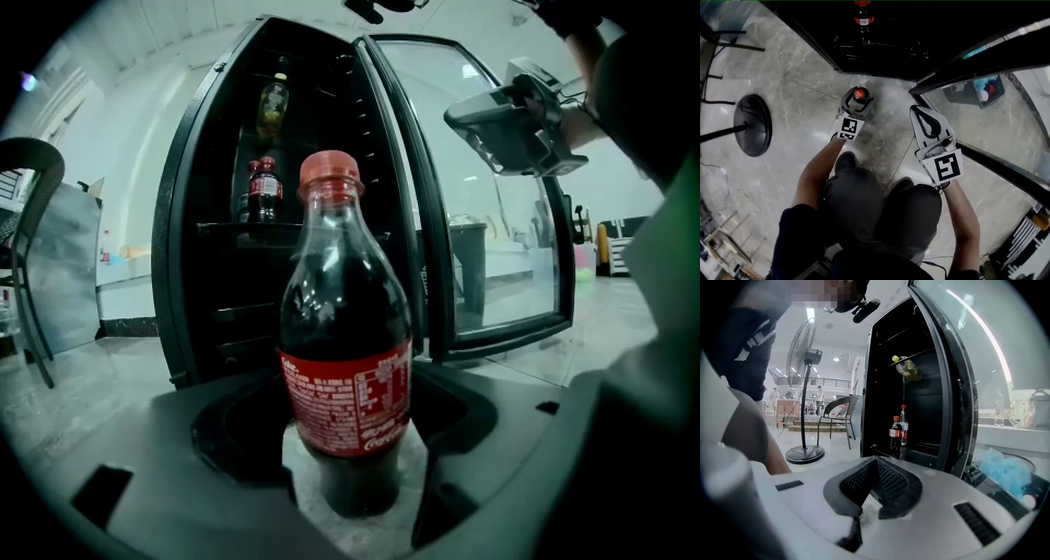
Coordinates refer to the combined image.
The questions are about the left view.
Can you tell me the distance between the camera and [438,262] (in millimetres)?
244

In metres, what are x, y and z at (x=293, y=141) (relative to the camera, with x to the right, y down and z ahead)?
(-0.200, -0.503, 0.468)

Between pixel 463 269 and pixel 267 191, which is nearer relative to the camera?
pixel 267 191

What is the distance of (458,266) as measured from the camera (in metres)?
0.370

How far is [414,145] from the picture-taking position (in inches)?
9.57

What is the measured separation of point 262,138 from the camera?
41.1cm

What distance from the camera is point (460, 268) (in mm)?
369

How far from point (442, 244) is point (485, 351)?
0.199 m

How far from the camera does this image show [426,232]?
25.7cm

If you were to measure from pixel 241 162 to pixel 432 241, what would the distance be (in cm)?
56.9

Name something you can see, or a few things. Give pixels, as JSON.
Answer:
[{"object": "glass door", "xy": [480, 196]}, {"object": "dark soda bottle", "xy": [344, 361]}]

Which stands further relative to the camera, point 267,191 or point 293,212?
point 293,212

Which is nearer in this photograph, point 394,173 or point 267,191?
point 267,191

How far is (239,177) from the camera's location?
382 millimetres

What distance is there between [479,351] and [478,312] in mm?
183

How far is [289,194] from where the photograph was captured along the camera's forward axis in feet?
1.573

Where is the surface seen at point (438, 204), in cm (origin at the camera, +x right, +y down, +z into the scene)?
(15.2, -13.3, 24.6)

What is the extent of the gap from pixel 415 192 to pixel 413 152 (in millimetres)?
81
